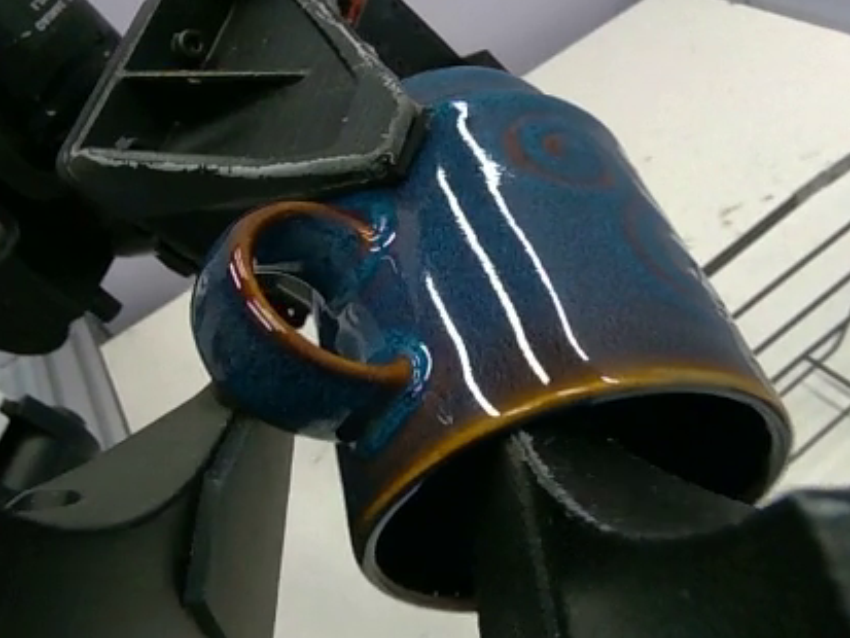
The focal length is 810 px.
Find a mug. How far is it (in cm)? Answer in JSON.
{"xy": [499, 289], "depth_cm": 10.2}
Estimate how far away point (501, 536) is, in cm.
9.2
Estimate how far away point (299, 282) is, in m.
0.122
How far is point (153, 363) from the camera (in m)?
0.702
